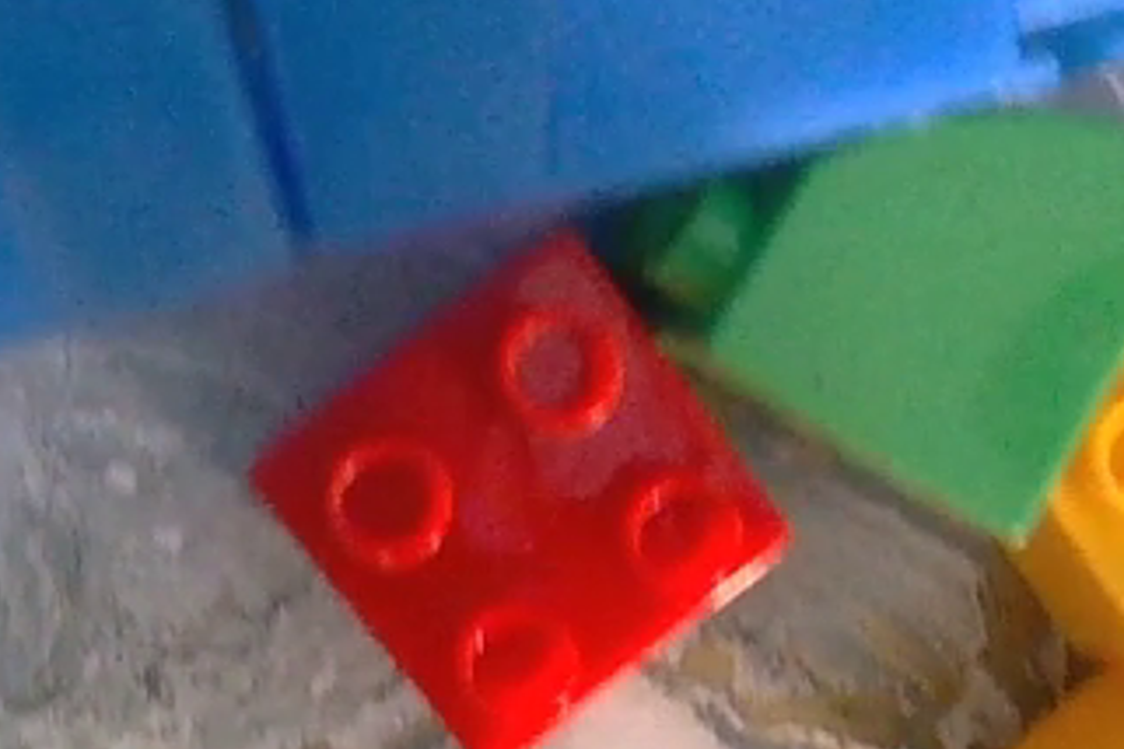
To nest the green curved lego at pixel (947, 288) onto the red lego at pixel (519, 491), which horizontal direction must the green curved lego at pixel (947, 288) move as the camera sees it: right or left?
Left.
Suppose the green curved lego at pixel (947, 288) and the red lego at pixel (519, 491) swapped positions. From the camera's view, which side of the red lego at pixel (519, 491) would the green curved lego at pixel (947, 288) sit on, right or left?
Left.
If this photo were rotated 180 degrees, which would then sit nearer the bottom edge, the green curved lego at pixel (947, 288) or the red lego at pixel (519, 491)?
The green curved lego.
